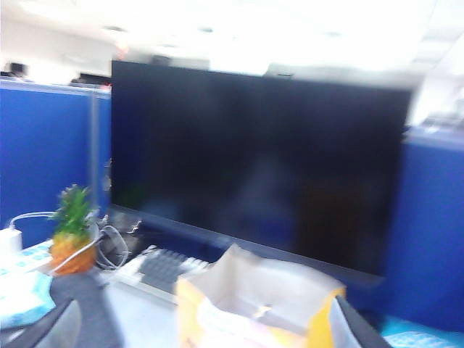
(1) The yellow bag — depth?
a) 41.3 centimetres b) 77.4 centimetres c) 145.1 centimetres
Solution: a)
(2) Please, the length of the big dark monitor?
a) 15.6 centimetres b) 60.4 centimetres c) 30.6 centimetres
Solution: b)
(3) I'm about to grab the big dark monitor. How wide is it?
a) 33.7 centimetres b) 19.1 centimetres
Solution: a)
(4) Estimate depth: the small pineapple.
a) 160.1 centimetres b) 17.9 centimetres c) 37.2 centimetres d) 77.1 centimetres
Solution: d)
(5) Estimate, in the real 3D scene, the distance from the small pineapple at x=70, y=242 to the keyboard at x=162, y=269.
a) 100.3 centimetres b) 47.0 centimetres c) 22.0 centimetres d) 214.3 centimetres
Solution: c)
